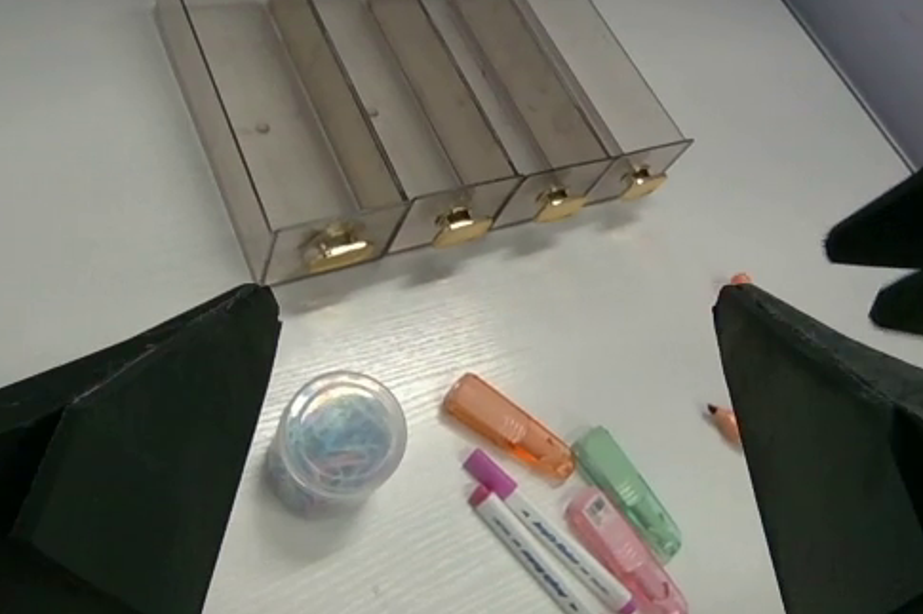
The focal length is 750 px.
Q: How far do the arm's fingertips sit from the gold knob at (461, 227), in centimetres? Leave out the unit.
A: 30.8
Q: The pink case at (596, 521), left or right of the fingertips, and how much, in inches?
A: right: 1.9
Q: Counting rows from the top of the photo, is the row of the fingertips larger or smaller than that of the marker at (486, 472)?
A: smaller
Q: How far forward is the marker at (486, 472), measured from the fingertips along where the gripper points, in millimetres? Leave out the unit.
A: 67
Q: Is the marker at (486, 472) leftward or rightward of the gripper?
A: left
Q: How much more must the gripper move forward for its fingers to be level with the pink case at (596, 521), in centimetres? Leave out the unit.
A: 4.8
